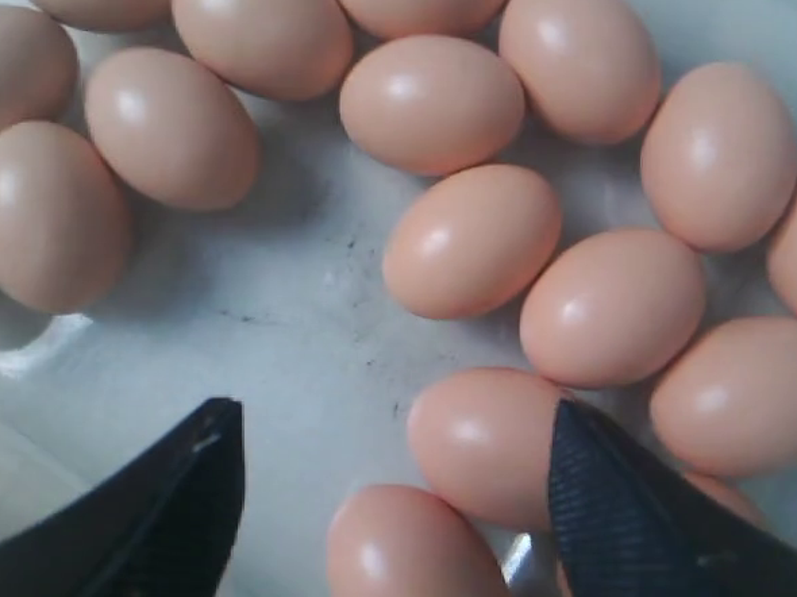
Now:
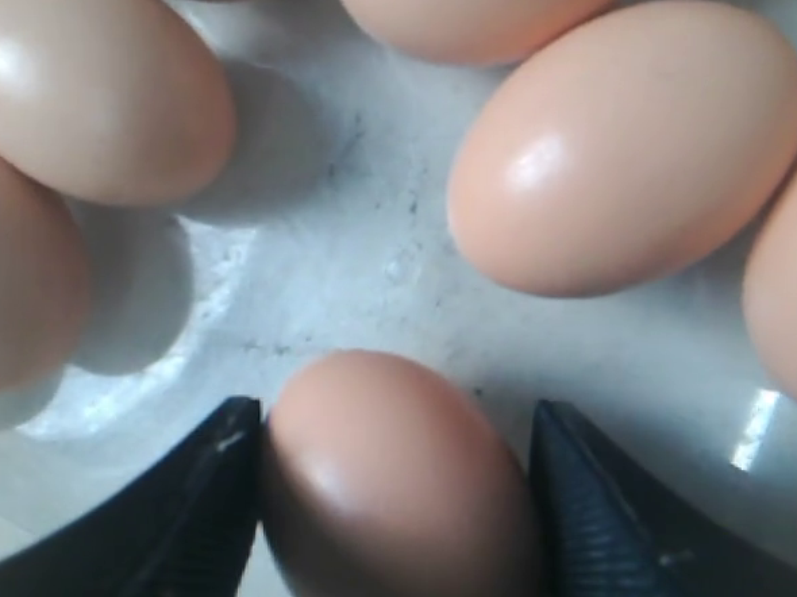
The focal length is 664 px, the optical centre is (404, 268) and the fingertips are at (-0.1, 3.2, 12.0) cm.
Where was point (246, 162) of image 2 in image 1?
[251, 195]
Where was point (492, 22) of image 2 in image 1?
[427, 153]
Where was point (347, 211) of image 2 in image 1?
[309, 238]
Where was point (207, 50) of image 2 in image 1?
[252, 124]
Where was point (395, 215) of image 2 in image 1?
[338, 247]
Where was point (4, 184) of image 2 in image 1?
[101, 175]
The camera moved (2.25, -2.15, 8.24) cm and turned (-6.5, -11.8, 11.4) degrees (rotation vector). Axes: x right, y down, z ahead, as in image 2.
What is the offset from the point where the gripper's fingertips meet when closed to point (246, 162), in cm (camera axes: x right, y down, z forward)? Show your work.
Same point in image 1: (251, 195)
Lens distortion: small
Without the rotation = (251, 195) rotated by (6.5, 11.8, -11.4) degrees = (370, 139)
Shift in x = 370 - 246 = 124 px
Pixels from centre = 370 - 404 = -34 px
Depth = (focal length × move right - pixels from centre × move ahead) / shift = (664 × 2.25 - (-34) × 8.24) / 124 = (1494 - (-280.16)) / 124 = 1774.16 / 124 = 14.3 cm
Right of the camera = (x - centre x) × depth / focal length = (246 - 404) × 14.3 / 664 = -3.4 cm
Down from the camera = (y - centre y) × depth / focal length = (162 - 268) × 14.3 / 664 = -2.3 cm
Offset = (right, down, depth) - fingertips = (-3.4, -2.3, 14.3) - (-0.1, 3.2, 12.0) = (-3.3, -5.5, 2.3) cm
Between the fingers? no
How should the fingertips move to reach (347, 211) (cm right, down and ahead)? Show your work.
Same point in image 1: (309, 238)
Lens distortion: small
Without the rotation = (309, 238) rotated by (6.5, 11.8, -11.4) degrees = (434, 169)
Shift in x = 434 - 347 = 87 px
Pixels from centre = 434 - 404 = 30 px
Depth = (focal length × move right - pixels from centre × move ahead) / shift = (664 × 2.25 - 30 × 8.24) / 87 = (1494 - 247.2) / 87 = 1246.8 / 87 = 14.3 cm
Right of the camera = (x - centre x) × depth / focal length = (347 - 404) × 14.3 / 664 = -1.2 cm
Down from the camera = (y - centre y) × depth / focal length = (211 - 268) × 14.3 / 664 = -1.2 cm
Offset = (right, down, depth) - fingertips = (-1.2, -1.2, 14.3) - (-0.1, 3.2, 12.0) = (-1.1, -4.4, 2.3) cm
Between the fingers? no
